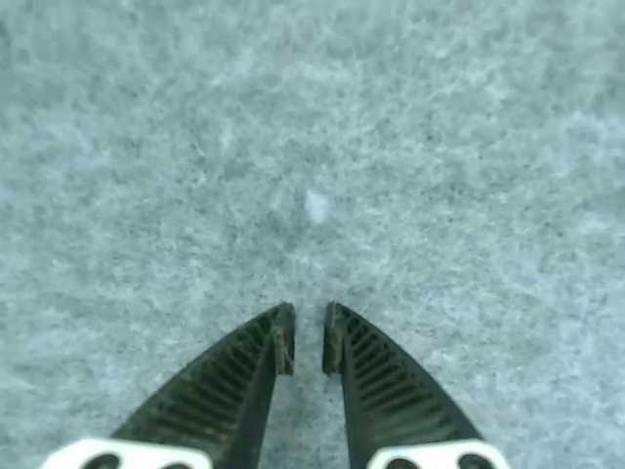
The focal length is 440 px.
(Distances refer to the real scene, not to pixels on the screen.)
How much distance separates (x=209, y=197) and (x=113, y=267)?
0.03 m

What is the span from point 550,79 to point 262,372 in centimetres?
9.5

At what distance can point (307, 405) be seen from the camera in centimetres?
12.4

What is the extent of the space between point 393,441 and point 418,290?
0.157ft

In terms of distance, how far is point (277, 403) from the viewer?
0.12 m

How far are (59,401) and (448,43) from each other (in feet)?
0.46

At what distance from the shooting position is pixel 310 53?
0.344ft

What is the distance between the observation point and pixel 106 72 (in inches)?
4.23

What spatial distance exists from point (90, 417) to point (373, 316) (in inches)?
3.37

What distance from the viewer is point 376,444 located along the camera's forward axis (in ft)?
0.25

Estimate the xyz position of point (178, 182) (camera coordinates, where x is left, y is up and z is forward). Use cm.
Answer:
(3.7, 1.4, 11.3)

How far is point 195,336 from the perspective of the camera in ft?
0.40

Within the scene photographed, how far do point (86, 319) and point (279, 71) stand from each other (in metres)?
0.08

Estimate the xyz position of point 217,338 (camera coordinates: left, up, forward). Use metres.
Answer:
(0.029, -0.028, 0.122)

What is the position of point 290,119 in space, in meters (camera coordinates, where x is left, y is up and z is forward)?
(0.008, 0.028, 0.108)

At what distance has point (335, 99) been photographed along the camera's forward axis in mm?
107

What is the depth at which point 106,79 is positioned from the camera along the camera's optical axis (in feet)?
0.35

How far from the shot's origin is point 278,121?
0.356 ft
